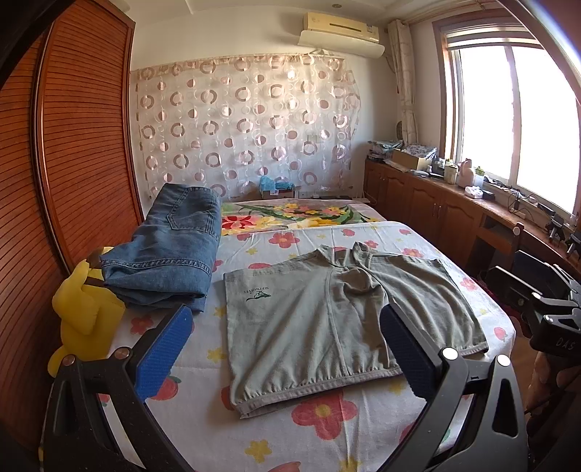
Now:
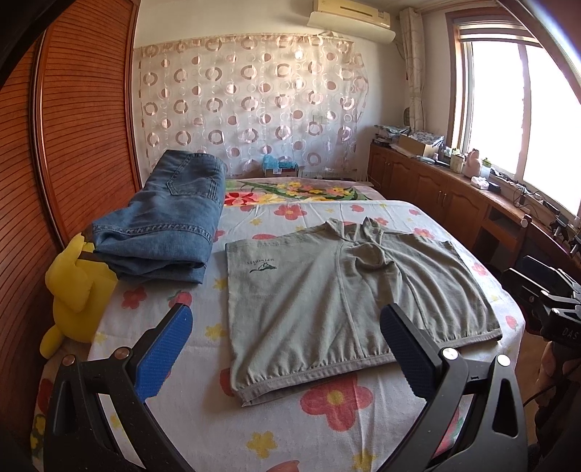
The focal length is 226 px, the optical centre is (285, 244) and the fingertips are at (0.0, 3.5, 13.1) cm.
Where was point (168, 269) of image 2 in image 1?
[172, 300]
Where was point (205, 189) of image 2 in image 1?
[203, 223]
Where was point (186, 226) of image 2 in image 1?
[187, 261]
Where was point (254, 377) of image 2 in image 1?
[250, 394]
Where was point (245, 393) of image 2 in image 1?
[243, 407]
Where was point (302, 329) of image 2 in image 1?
[293, 351]
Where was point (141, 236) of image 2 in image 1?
[147, 270]
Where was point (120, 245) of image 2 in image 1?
[128, 279]
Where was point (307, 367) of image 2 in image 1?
[297, 384]
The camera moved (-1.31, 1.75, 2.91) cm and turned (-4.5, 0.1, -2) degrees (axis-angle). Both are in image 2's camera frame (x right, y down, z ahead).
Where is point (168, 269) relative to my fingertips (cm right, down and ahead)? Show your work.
Same point in image 1: (172, 300)
Lens distortion: too large to triangulate
Depth ≈ 25.5 cm
Right of the camera ≈ -14.7 cm
Down from the camera ≈ 3.2 cm
From the fingertips = (right, down, depth) − fingertips = (-14.7, 3.2, 25.5) − (0.0, 3.5, 13.1) = (-14.7, -0.3, 12.4) cm
Between the fingers? no
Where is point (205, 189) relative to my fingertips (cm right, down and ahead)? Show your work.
Same point in image 1: (203, 223)
Lens distortion: too large to triangulate
Depth ≈ 32.5 cm
Right of the camera ≈ -12.2 cm
Down from the camera ≈ -8.5 cm
From the fingertips = (right, down, depth) − fingertips = (-12.2, -8.5, 32.5) − (0.0, 3.5, 13.1) = (-12.2, -12.0, 19.4) cm
Between the fingers? no
